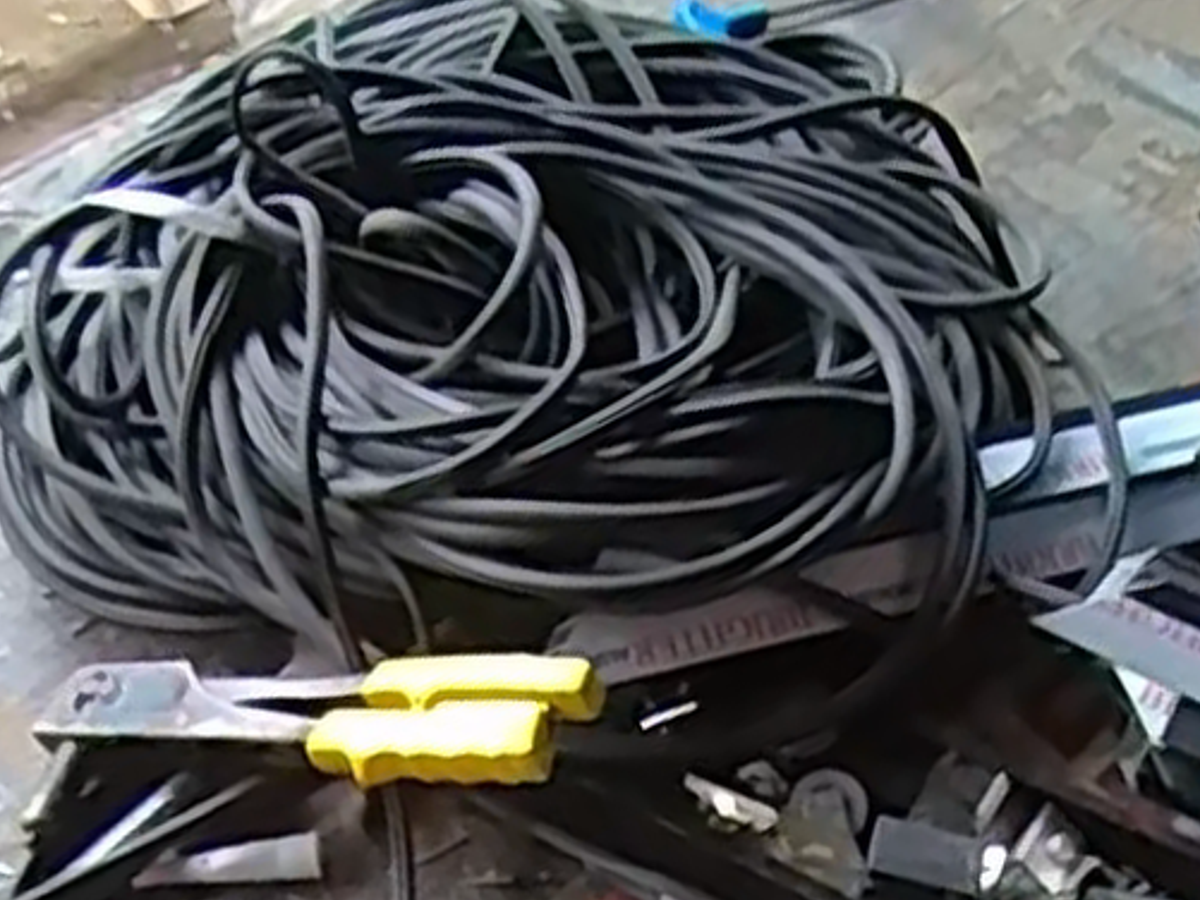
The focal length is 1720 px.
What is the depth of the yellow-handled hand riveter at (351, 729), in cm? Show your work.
Opposite edges: (33, 729), (595, 718)
Real size ~ 22.7 cm
Size in the image = sqrt((595 - 33)**2 + (729 - 718)**2) = 562 px
Distance from the camera = focal length * real size / size in the image = 1720 * 22.7 / 562 = 69.5 cm
